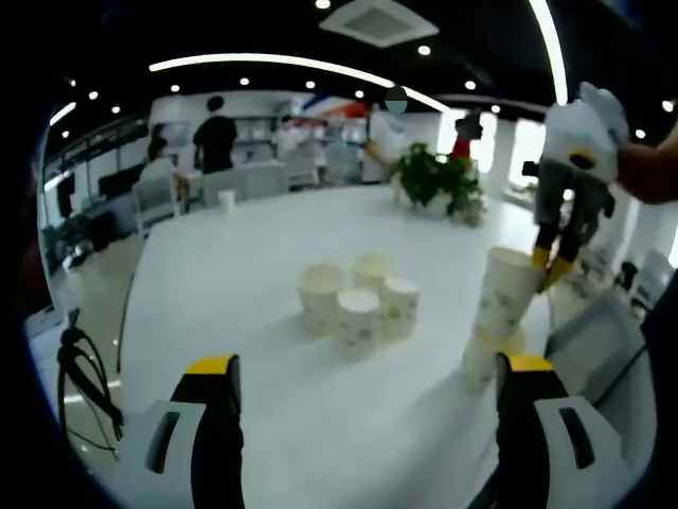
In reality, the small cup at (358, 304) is 4.6 cm wide.
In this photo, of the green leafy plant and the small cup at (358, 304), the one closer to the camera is the small cup.
